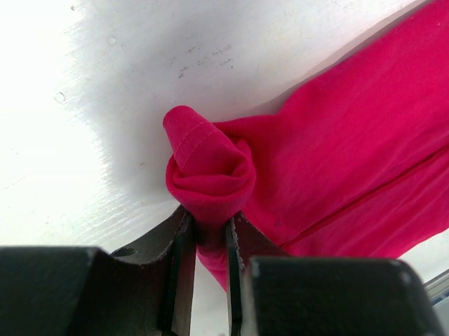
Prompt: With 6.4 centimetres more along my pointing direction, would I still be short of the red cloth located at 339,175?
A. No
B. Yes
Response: A

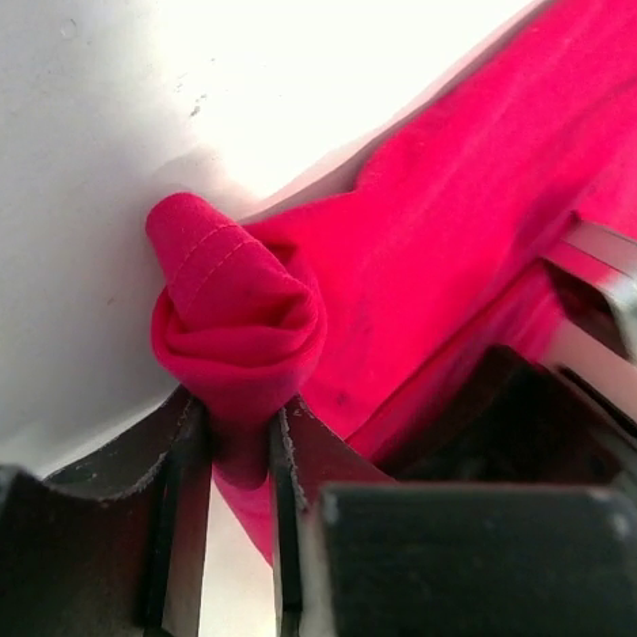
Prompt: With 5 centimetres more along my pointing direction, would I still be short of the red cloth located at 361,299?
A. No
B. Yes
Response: A

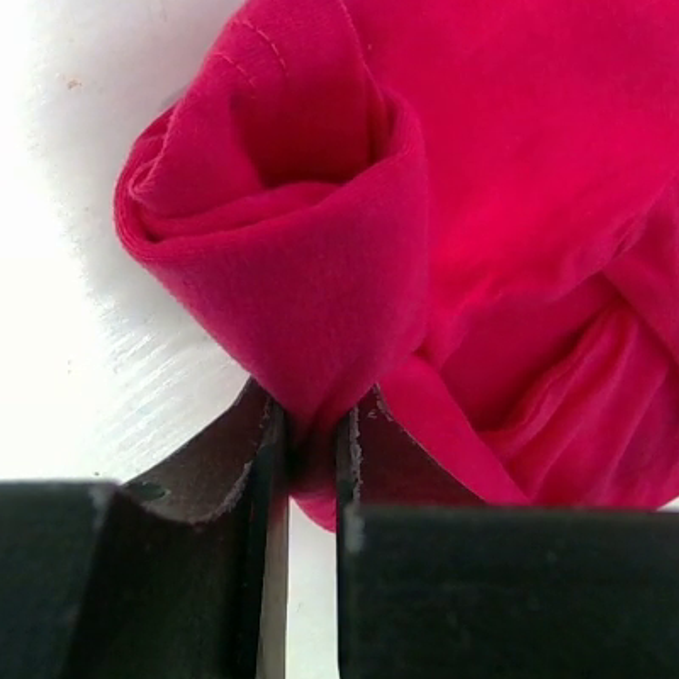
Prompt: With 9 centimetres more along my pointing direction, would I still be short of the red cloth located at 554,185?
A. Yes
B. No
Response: B

